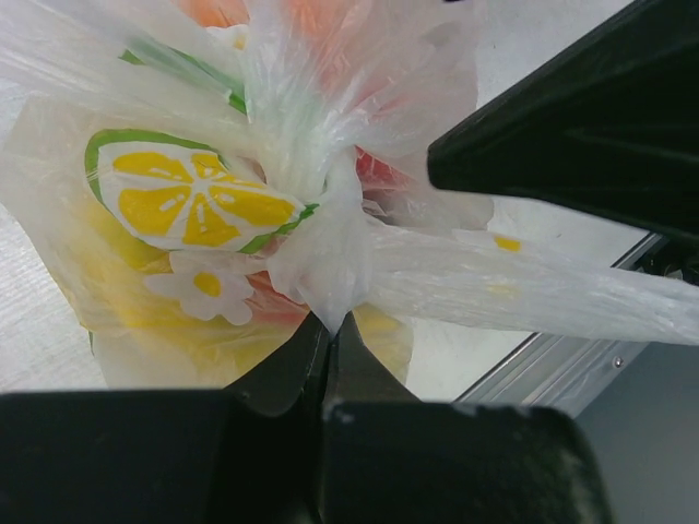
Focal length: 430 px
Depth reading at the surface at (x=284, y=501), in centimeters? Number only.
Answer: 6.3
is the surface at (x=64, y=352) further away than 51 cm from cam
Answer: No
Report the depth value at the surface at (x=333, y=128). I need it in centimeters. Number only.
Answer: 12.9
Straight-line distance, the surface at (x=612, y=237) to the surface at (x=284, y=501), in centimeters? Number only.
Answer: 42.6
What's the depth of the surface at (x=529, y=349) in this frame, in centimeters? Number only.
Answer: 35.8
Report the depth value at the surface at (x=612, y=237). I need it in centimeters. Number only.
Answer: 39.7
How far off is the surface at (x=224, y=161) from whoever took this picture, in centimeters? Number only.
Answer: 12.1
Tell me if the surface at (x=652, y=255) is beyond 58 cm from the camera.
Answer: No
